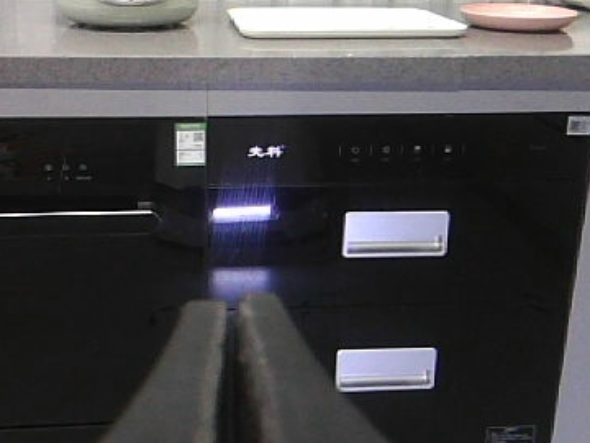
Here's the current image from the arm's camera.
> Please report the distance between the lens and the spot at (507,92). Use m. Format: JSON
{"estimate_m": 1.2}
> Is it the spot at (564,383) or the spot at (246,246) that's farther from the camera? Format: JSON
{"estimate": "spot at (564,383)"}
> At what distance from the camera does the spot at (181,281) appear in m? Format: JSON
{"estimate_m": 1.2}
> Could you estimate how far the spot at (223,291) is from the camera in m? Format: JSON
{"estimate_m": 1.3}
> If I'm looking through this camera, how far away is the spot at (381,291) in m? Format: JSON
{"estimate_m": 1.3}
> How distant is the spot at (564,383) from the spot at (181,281) in m? Format: JSON
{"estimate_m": 0.7}
